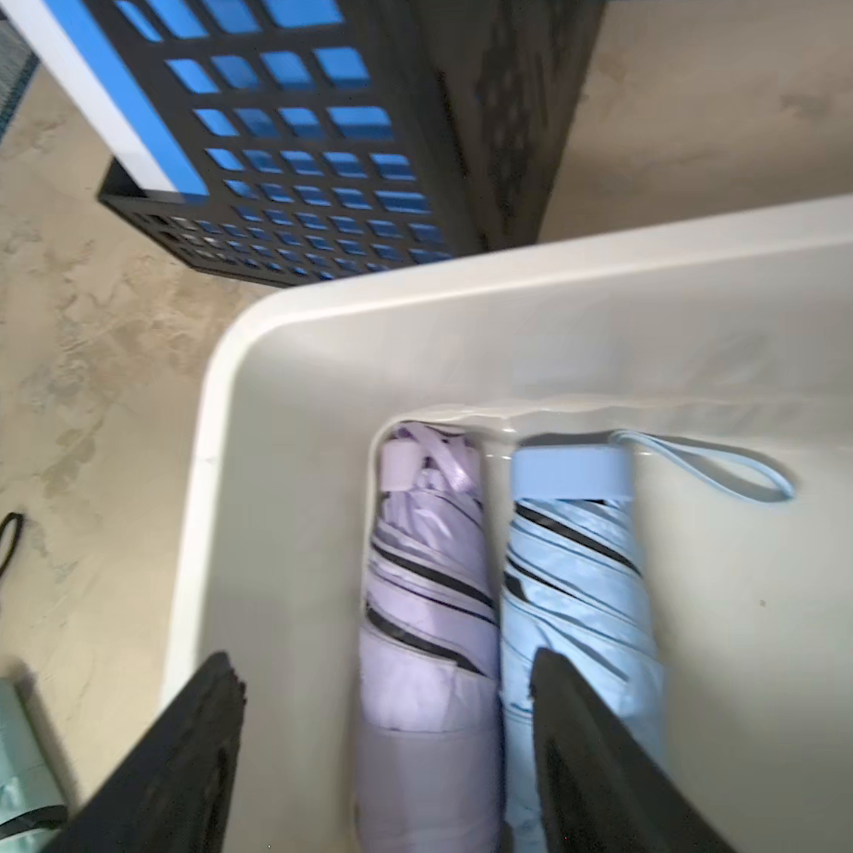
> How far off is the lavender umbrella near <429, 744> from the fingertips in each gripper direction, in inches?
right: 0.7, then down: 4.8, then forward: 2.5
